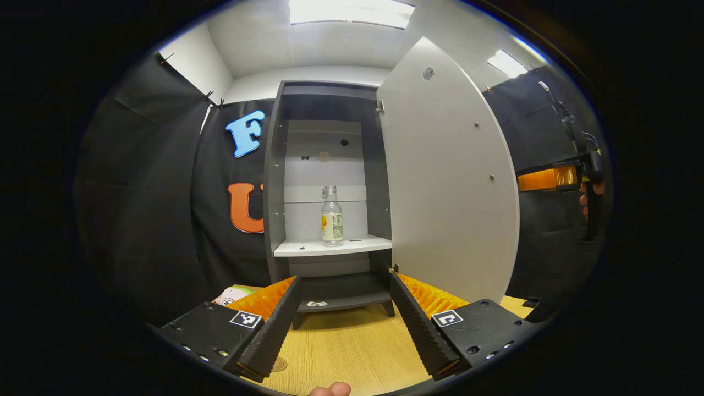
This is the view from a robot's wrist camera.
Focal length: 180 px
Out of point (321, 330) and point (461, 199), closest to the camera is point (461, 199).
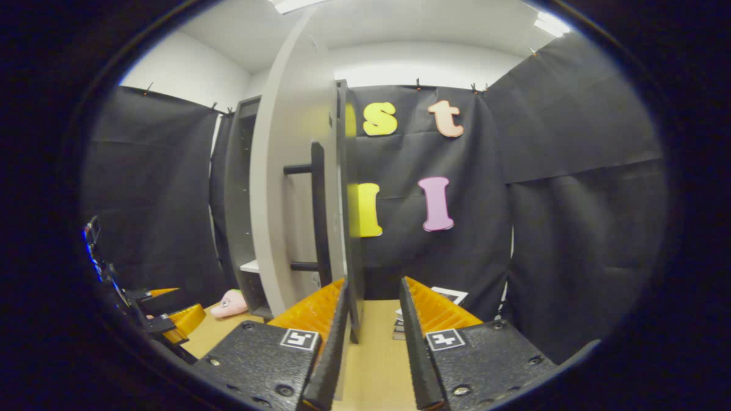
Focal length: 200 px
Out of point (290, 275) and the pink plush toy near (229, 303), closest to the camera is point (290, 275).
